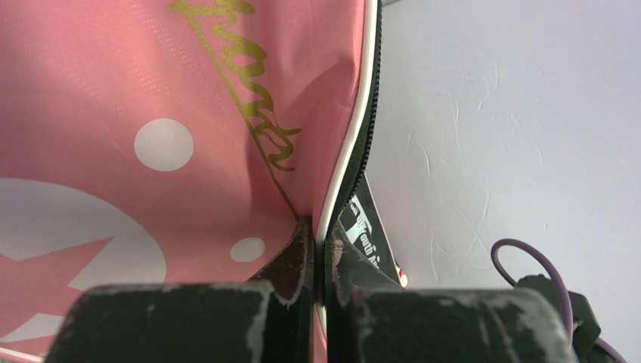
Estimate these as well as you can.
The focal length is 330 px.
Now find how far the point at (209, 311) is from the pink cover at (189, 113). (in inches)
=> 5.4 in
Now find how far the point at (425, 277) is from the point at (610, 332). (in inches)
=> 14.3 in
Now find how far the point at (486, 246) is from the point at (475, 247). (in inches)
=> 0.9 in
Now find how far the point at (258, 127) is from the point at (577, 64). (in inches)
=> 26.5 in
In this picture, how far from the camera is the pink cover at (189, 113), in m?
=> 0.150 m
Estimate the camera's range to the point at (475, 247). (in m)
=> 0.714 m
